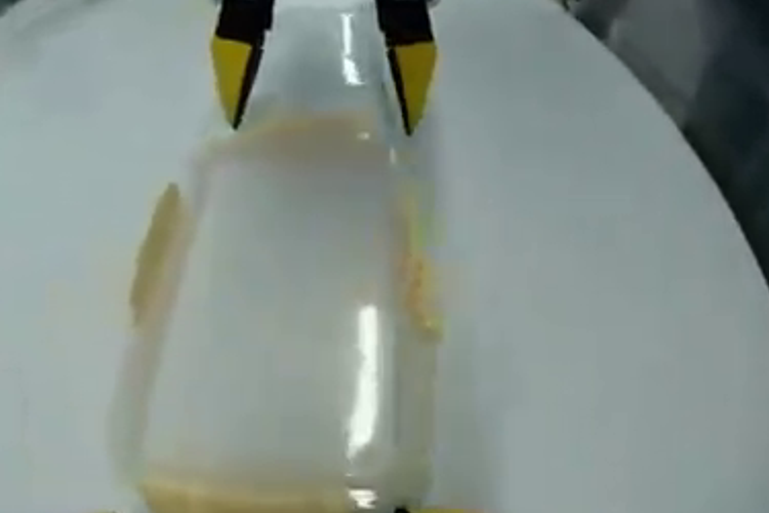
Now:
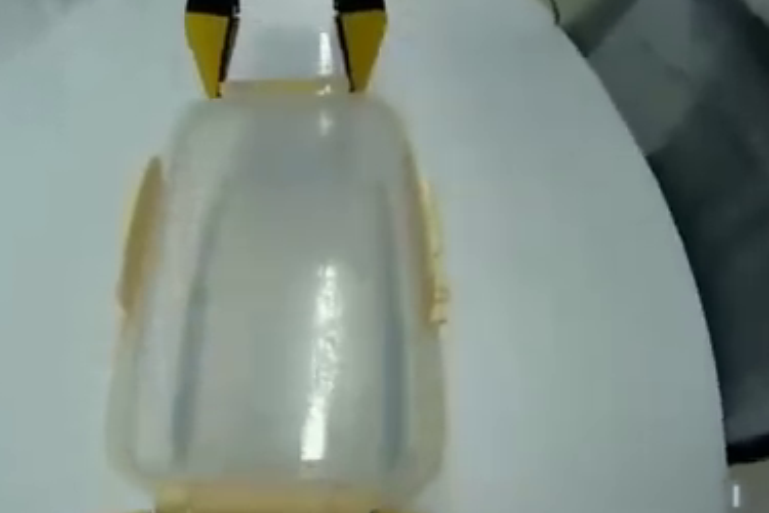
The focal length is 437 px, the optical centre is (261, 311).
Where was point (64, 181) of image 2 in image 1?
[78, 127]
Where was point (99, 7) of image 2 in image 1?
[127, 5]
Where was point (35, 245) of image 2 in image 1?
[40, 179]
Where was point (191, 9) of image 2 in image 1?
moved
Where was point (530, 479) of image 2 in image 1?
[611, 403]
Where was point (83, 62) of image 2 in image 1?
[108, 43]
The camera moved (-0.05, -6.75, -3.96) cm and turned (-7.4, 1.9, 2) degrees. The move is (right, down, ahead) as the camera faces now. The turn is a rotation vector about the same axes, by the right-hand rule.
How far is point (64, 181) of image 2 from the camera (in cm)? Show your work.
In image 1: (78, 127)
Lens distortion: too large to triangulate
Depth by eye ≈ 29.7 cm
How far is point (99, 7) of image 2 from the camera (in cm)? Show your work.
In image 1: (127, 5)
Lens distortion: too large to triangulate
Depth by eye ≈ 44.8 cm
